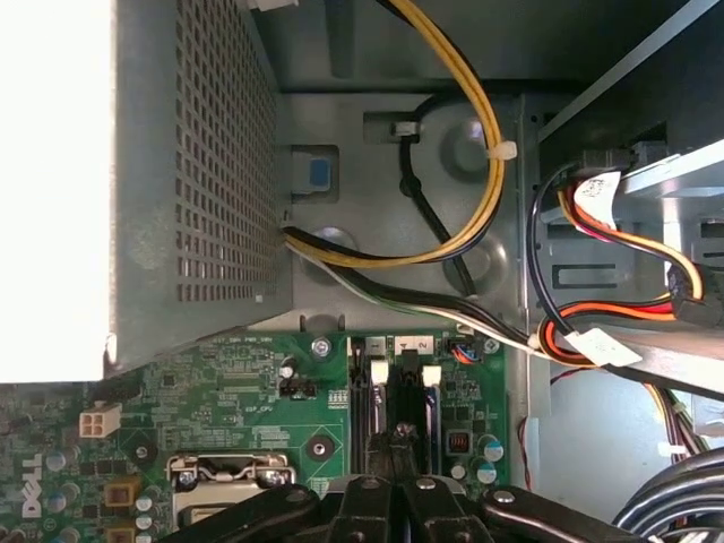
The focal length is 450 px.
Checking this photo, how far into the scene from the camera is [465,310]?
0.186 metres

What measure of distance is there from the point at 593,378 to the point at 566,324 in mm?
95

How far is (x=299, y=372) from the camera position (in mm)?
190

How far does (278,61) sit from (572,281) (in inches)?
6.11

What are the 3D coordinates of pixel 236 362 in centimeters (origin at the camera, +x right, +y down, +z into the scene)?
(-5.2, 3.6, 19.0)

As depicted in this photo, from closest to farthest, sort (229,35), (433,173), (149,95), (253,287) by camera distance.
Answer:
(149,95), (229,35), (253,287), (433,173)

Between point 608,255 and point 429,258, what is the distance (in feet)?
0.323

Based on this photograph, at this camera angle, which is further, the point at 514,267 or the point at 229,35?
the point at 514,267

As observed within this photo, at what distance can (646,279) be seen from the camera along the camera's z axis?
0.199 m

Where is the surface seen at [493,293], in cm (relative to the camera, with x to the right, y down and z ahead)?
(6.0, 0.7, 20.3)

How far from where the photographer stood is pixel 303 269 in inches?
7.92

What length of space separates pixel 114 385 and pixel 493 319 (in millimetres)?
161

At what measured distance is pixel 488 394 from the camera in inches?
7.56

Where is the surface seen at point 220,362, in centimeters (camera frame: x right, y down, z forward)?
(-6.0, 3.6, 19.0)

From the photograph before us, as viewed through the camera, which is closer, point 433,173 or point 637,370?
point 637,370

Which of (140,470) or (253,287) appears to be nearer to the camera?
(253,287)

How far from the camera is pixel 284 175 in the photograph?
0.601 ft

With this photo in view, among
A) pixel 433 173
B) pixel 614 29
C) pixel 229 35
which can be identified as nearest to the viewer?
pixel 229 35

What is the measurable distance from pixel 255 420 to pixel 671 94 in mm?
182

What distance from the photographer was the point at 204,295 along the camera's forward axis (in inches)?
3.21

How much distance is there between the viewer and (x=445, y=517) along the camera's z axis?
9.2 centimetres

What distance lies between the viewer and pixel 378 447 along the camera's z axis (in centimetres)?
14.3

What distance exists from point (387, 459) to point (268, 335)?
8.0 centimetres
